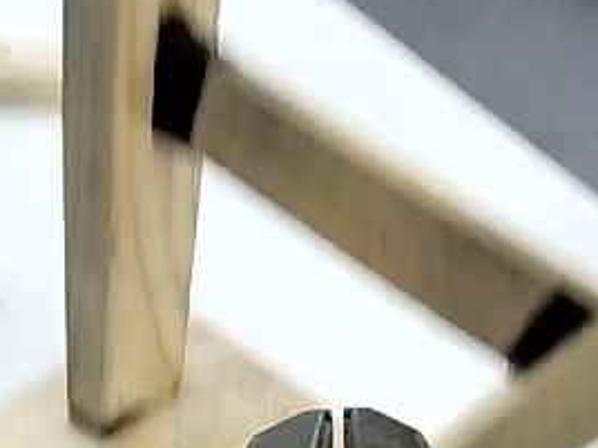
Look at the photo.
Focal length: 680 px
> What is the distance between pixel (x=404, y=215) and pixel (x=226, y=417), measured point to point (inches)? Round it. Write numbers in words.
four inches
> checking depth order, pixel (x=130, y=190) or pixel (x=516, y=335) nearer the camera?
pixel (x=516, y=335)
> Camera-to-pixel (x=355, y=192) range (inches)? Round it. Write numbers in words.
six inches
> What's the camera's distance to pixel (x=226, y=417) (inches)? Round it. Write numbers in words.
nine inches
